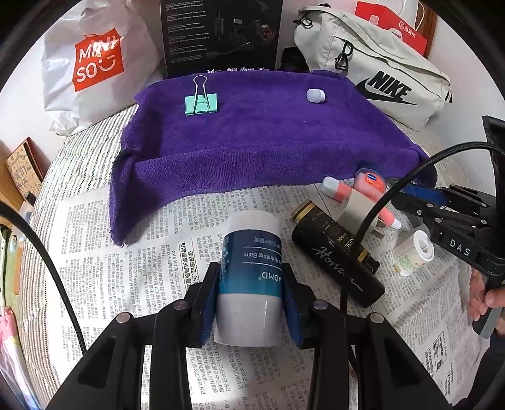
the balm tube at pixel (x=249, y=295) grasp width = 0.031 m
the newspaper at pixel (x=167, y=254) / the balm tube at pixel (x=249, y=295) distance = 0.074 m
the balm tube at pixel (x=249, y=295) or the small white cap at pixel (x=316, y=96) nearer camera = the balm tube
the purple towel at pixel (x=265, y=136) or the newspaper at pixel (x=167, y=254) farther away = the purple towel
